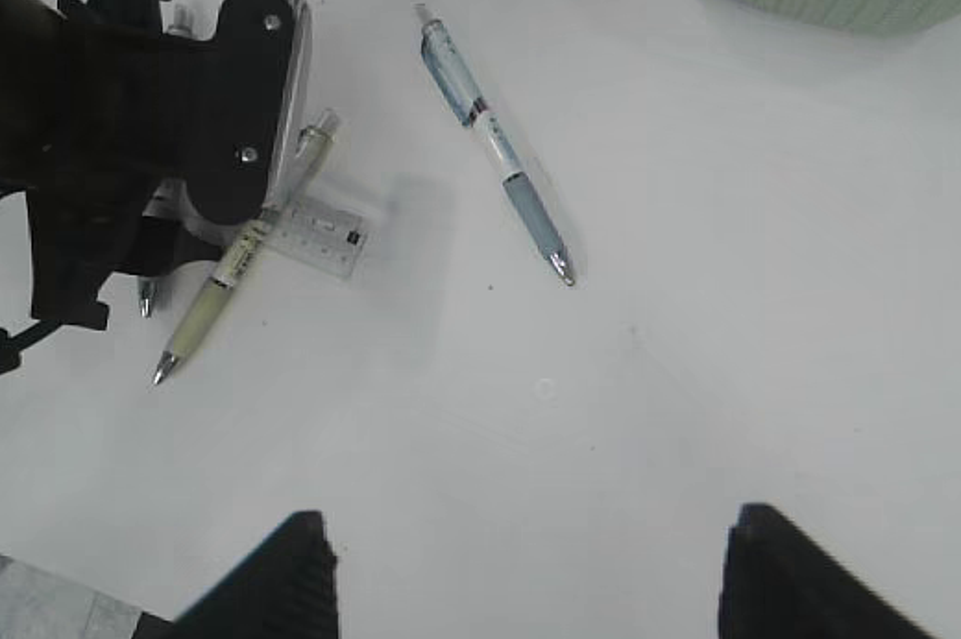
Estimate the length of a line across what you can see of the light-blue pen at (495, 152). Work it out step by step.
Physical span: about 15.1 cm
Endpoints: (416, 12), (571, 285)
Span in the image = sqrt((571 - 416)^2 + (285 - 12)^2) = 314 px
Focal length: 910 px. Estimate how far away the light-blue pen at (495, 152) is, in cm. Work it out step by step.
Distance = focal length * physical span / span in the image = 910 * 15.1 / 314 = 43.8 cm
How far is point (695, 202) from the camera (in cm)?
40.9
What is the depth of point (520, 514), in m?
0.40
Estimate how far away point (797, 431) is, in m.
0.40
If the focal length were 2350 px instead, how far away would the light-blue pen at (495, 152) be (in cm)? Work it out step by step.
Distance = focal length * physical span / span in the image = 2350 * 15.1 / 314 = 113.0 cm
